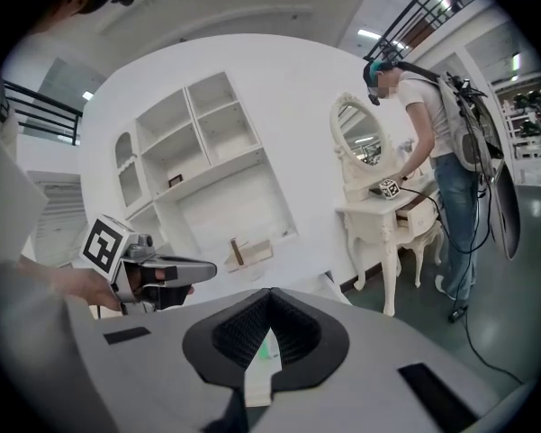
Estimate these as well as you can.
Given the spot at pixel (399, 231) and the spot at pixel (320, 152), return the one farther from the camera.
spot at pixel (320, 152)
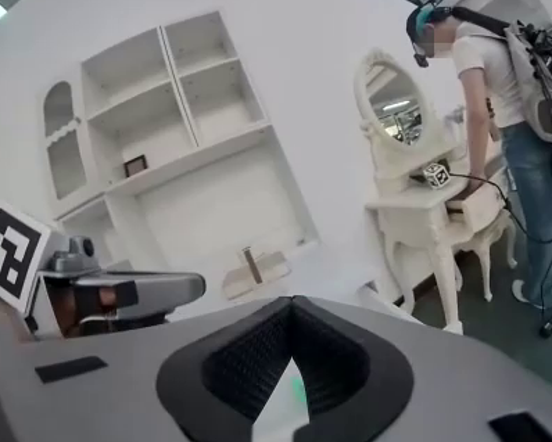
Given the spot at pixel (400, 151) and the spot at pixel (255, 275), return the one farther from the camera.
spot at pixel (400, 151)
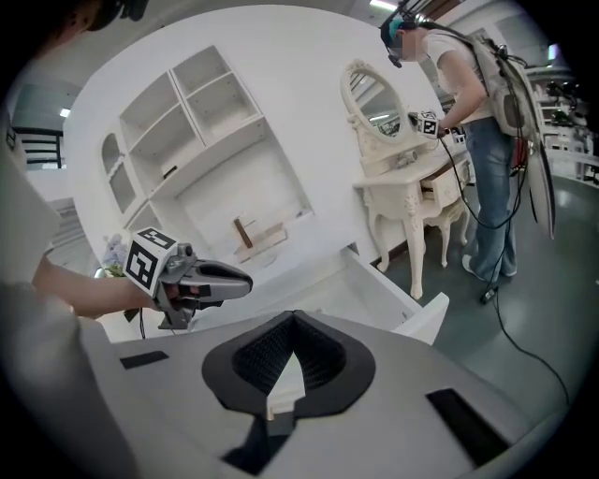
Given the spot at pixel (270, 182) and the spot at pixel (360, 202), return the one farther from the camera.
spot at pixel (360, 202)
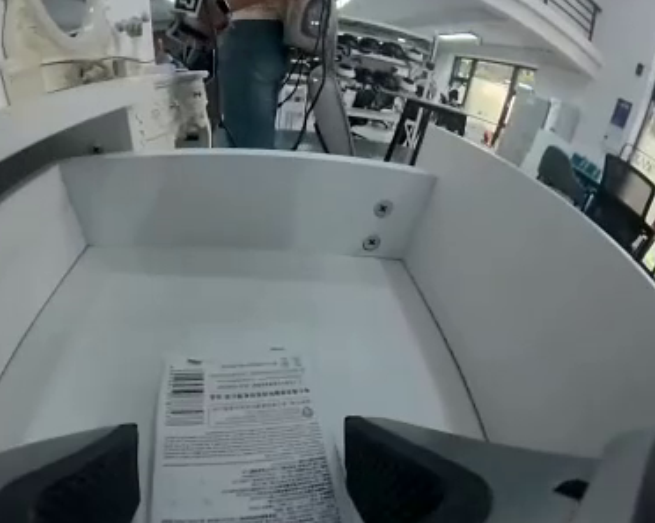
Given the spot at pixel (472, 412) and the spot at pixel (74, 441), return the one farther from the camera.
spot at pixel (472, 412)
